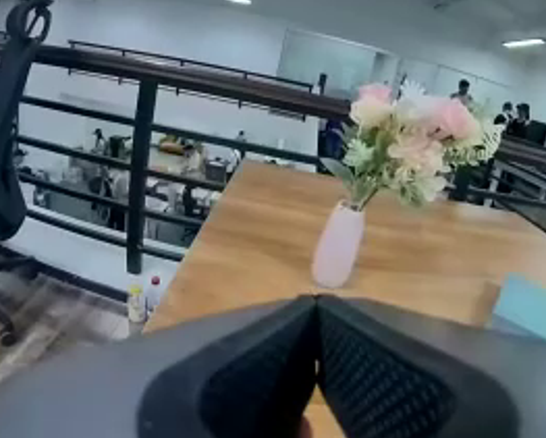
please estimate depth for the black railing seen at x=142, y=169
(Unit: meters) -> Looks like 1.17 meters.
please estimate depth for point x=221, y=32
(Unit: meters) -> Looks like 4.95 meters.
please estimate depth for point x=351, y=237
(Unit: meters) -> Looks like 0.43 meters.
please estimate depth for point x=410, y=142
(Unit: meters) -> Looks like 0.29 meters.
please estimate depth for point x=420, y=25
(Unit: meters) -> Looks like 4.37 meters.
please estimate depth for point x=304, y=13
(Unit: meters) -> Looks like 4.53 meters.
